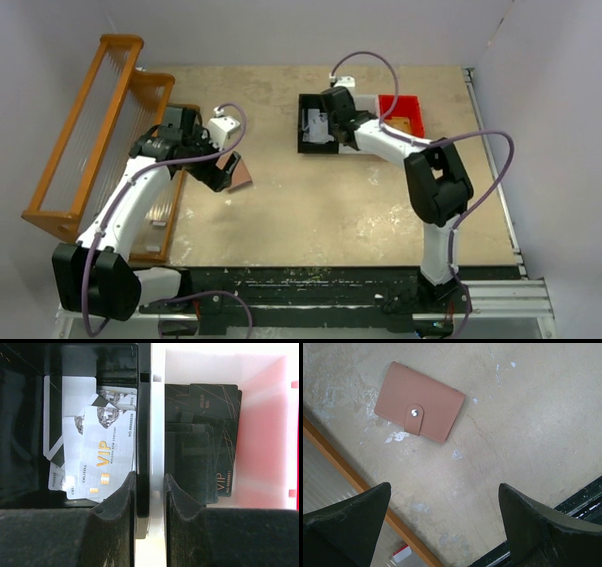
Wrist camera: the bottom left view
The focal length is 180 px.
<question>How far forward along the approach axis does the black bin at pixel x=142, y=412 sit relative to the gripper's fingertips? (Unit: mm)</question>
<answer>Approx. 32 mm.</answer>
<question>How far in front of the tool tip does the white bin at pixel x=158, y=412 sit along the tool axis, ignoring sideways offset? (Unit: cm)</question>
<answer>Estimated 3.1 cm.</answer>
